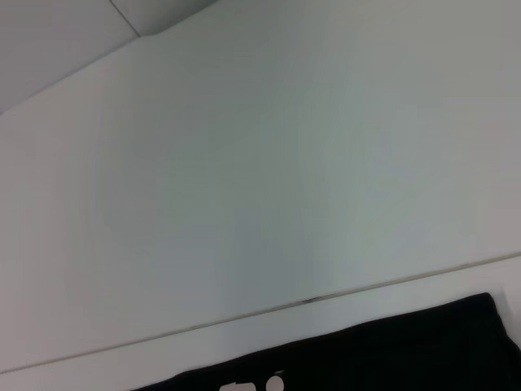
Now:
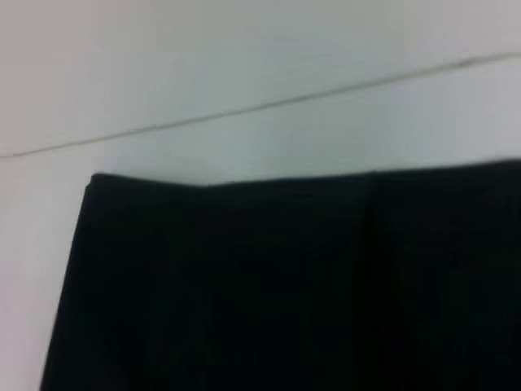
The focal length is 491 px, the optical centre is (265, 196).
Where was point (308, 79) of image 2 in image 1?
[208, 306]
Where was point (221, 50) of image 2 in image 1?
[142, 278]
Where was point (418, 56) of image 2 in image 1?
[284, 289]
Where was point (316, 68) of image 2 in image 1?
[213, 297]
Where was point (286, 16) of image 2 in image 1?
[191, 250]
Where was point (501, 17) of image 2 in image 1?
[337, 258]
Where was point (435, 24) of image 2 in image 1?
[294, 262]
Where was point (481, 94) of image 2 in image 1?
[326, 324]
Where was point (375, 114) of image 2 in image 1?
[256, 339]
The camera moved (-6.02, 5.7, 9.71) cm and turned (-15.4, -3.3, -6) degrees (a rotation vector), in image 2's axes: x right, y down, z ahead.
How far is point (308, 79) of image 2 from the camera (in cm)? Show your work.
Match in image 1: (208, 306)
Lens distortion: small
Without the rotation = (208, 306) rotated by (15.4, 3.3, 6) degrees = (233, 167)
Parallax in y = 167 - 79 = 88 px
Pixels from centre = 167 - 196 = -29 px
Depth = (focal length × move down - pixels from centre × move ahead) / parallax = (491 × 5.7 - (-29) × 9.71) / 88 = (2798.7 - (-281.59)) / 88 = 3080.29 / 88 = 35.0 cm
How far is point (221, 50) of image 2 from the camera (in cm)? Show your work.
Match in image 1: (142, 278)
Lens distortion: small
Without the rotation = (142, 278) rotated by (15.4, 3.3, 6) degrees = (171, 133)
Parallax in y = 133 - 50 = 83 px
Pixels from centre = 133 - 196 = -63 px
Depth = (focal length × move down - pixels from centre × move ahead) / parallax = (491 × 5.7 - (-63) × 9.71) / 83 = (2798.7 - (-611.73)) / 83 = 3410.43 / 83 = 41.1 cm
